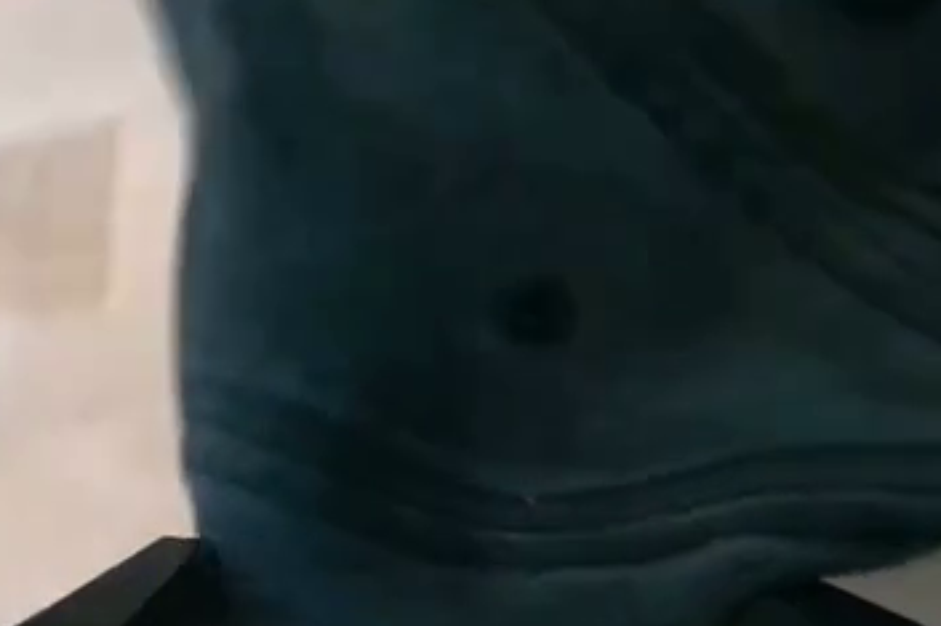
the cloth located at (x=689, y=294) offset from gripper (L/R): Right by 3.0 cm
gripper advance to level with the cloth located at (x=689, y=294): 0.8 cm
